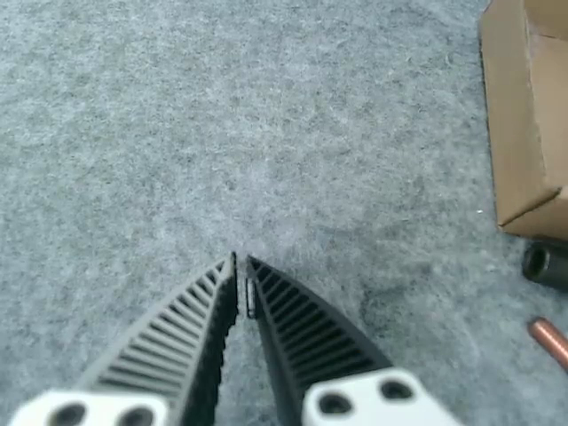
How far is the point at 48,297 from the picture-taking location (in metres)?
0.159

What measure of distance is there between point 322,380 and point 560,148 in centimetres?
20.9

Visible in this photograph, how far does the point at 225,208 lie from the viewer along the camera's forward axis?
0.600 ft

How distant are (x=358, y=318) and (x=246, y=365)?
0.049m

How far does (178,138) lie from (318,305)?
5.05 inches

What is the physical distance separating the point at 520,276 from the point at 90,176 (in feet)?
0.656

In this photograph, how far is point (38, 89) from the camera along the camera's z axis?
0.205 m

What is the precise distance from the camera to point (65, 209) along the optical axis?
17.6 cm

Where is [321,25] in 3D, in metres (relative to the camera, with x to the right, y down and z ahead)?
(0.024, -0.116, 0.247)

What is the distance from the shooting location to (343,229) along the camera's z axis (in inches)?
7.21

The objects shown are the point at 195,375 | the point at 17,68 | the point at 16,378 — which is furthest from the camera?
the point at 17,68

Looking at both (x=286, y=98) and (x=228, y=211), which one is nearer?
(x=228, y=211)

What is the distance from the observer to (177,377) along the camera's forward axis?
0.267 ft

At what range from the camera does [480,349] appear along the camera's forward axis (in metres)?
0.164

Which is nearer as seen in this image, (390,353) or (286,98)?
(390,353)

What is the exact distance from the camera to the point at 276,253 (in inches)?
6.88

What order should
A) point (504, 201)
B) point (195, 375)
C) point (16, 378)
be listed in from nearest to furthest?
point (195, 375), point (16, 378), point (504, 201)

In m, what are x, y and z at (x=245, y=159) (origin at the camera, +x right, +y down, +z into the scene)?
(-0.018, -0.027, 0.196)

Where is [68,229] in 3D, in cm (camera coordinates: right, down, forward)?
(-9.1, 0.7, 17.2)

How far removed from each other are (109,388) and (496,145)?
0.667 feet

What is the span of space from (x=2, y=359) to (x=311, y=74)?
0.643 feet

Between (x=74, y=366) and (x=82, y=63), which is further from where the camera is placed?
(x=82, y=63)

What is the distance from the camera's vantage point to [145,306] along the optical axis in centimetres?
16.0
